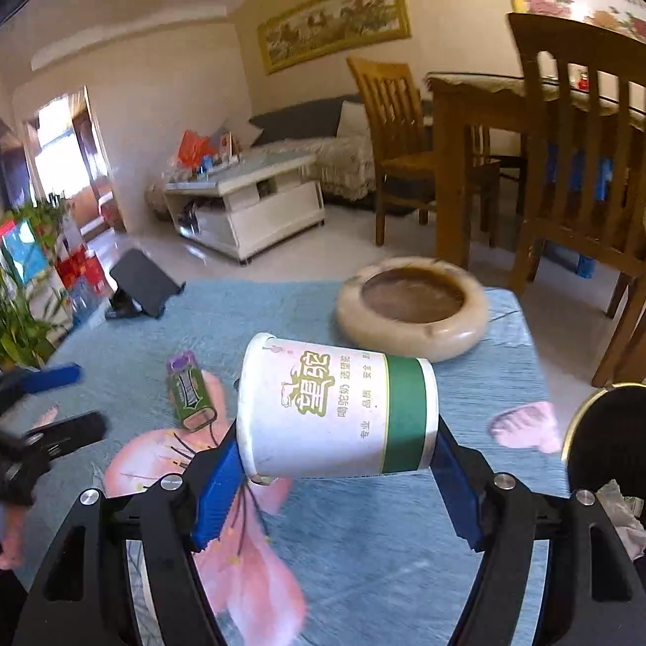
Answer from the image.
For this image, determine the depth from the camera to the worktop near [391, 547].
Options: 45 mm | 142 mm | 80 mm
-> 142 mm
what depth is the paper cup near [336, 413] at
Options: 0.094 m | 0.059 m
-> 0.094 m
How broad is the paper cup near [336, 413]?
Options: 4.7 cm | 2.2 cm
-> 4.7 cm
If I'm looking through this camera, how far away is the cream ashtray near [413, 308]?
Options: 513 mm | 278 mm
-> 278 mm
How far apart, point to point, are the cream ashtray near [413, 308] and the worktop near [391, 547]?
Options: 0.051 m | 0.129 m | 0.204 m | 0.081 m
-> 0.204 m
